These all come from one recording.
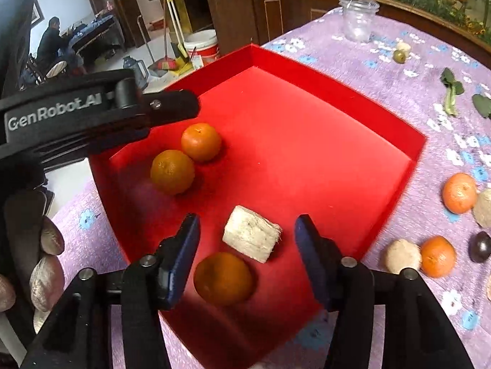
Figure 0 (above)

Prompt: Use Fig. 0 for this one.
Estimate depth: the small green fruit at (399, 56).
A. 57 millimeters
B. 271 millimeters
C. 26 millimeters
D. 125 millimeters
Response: B

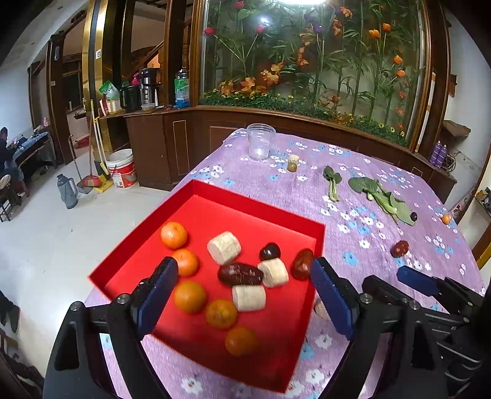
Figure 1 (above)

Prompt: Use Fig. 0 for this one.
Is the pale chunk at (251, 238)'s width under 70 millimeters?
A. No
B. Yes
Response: B

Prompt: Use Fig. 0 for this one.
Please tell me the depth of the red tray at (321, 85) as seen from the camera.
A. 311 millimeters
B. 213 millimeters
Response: B

